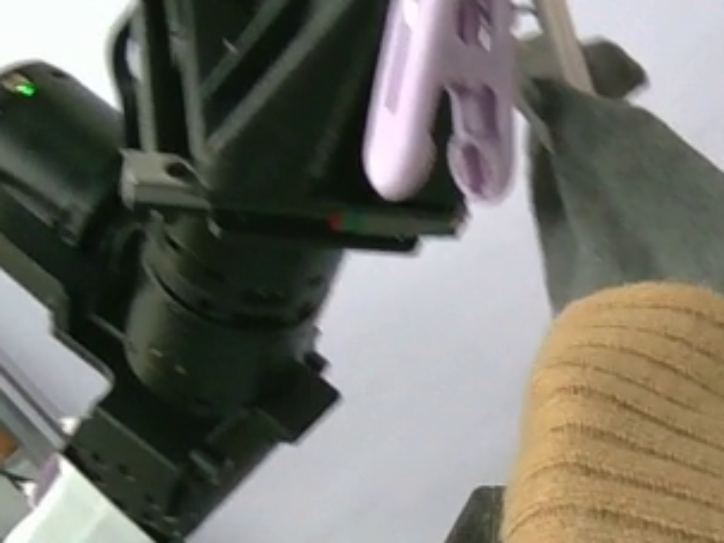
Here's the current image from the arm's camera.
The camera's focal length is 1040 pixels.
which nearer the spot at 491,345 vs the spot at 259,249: spot at 259,249
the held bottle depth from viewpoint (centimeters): not in the image
